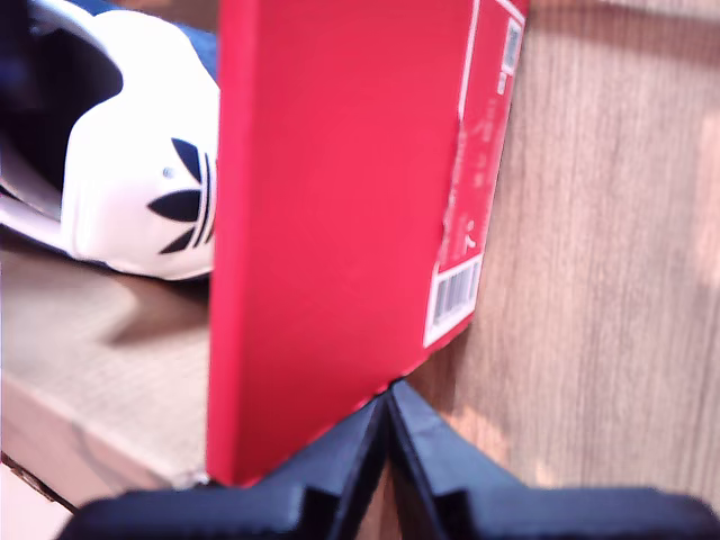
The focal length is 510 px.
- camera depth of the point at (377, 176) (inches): 3.5
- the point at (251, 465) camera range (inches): 2.9
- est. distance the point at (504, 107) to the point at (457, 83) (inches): 1.7
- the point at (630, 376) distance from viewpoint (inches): 6.1
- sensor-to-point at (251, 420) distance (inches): 2.8
